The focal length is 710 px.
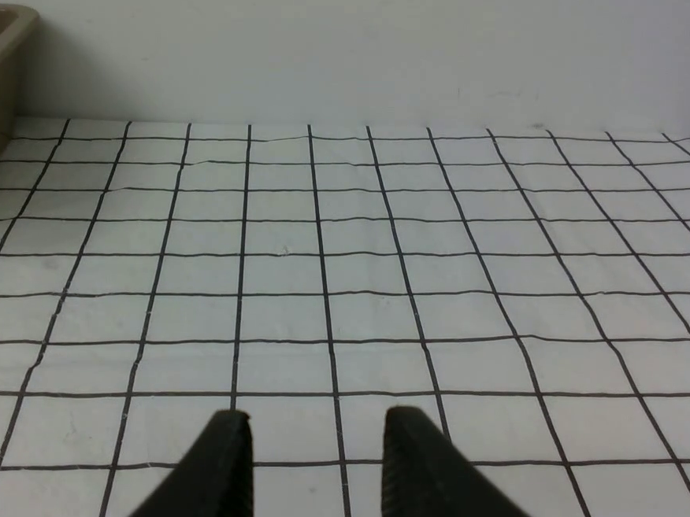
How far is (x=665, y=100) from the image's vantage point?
1.938 ft

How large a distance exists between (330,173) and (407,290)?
0.471 ft

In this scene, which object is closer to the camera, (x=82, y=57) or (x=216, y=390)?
(x=216, y=390)

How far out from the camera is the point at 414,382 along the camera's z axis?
1.125 ft

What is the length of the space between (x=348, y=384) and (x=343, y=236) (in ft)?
0.429

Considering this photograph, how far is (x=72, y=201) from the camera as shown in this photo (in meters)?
0.463

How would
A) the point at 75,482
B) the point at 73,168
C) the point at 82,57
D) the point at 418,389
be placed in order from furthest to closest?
the point at 82,57 > the point at 73,168 > the point at 418,389 > the point at 75,482

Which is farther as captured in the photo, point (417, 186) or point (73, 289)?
point (417, 186)

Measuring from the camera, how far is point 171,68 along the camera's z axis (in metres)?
0.549

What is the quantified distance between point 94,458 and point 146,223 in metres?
0.189

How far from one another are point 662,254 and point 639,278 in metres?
0.035

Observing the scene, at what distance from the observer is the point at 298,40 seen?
21.39 inches

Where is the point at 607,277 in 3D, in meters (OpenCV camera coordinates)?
(0.152, 0.011, 0.427)

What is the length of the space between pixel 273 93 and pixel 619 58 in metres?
0.266

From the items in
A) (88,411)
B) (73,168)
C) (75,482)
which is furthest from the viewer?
(73,168)

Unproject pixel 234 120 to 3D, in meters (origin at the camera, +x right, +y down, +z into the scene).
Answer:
(-0.090, -0.112, 0.576)

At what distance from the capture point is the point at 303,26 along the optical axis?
0.537 meters

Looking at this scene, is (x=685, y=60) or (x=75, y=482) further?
(x=685, y=60)

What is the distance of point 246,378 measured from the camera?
13.27 inches

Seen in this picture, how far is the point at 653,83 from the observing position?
1.907 ft

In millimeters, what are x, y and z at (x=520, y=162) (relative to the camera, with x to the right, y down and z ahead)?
(130, -71, 545)

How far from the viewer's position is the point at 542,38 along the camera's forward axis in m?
0.556

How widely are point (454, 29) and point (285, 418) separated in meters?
0.351
